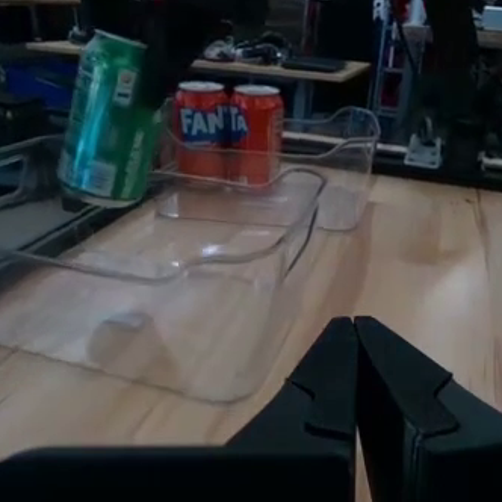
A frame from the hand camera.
How far must I translate sideways so my jaws align with the green can?
(A) 15.2 cm left
(B) 15.2 cm right
(A)
How far ahead of the fingertips is the green can, measured along the gripper's pointing direction?
(A) 13.1 cm
(B) 6.6 cm
(C) 26.3 cm
(D) 52.8 cm
(C)
Where does the green can lie vertically with respect to the gripper's line of approach, according to the wrist camera?
(A) 2.9 cm down
(B) 2.9 cm up
(B)
